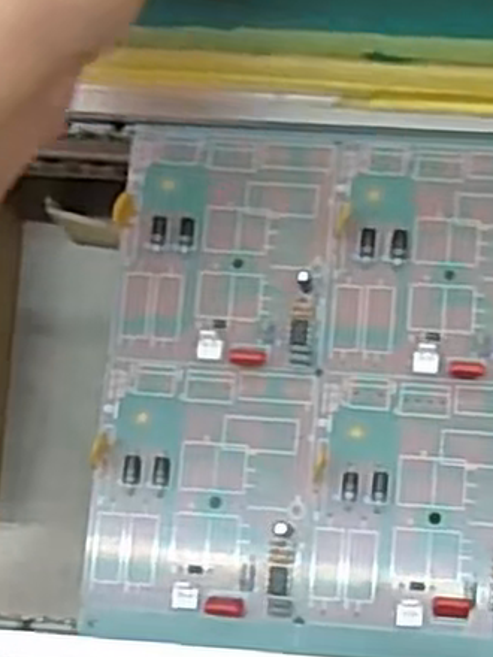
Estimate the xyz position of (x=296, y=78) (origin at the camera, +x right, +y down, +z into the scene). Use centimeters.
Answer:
(1.8, -8.6, 37.4)

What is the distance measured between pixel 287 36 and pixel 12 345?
0.620 feet

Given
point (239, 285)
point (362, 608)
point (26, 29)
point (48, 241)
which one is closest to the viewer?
point (26, 29)

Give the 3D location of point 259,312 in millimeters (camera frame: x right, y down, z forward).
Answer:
(5, -5, 359)

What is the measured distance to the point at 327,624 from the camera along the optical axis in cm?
32.5

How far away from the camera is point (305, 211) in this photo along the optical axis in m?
0.37

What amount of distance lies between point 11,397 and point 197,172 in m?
0.15

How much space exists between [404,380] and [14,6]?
0.534 feet

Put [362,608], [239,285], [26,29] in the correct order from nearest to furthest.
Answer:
[26,29] < [362,608] < [239,285]

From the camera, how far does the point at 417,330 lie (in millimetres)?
350

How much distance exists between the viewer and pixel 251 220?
36.9cm

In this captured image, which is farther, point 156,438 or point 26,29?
point 156,438

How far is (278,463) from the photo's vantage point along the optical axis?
34.3cm

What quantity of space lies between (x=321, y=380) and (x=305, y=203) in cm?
6.3

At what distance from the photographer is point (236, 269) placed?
1.199 ft

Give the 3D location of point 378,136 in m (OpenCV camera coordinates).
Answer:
(0.047, -0.067, 0.373)

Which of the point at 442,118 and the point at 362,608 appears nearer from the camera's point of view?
the point at 362,608

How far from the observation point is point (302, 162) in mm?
373

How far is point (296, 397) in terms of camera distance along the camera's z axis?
1.145 ft

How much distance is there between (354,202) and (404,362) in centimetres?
5.9

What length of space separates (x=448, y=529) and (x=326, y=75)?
0.16 metres

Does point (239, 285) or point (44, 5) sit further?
point (239, 285)

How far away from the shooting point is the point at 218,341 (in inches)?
13.87
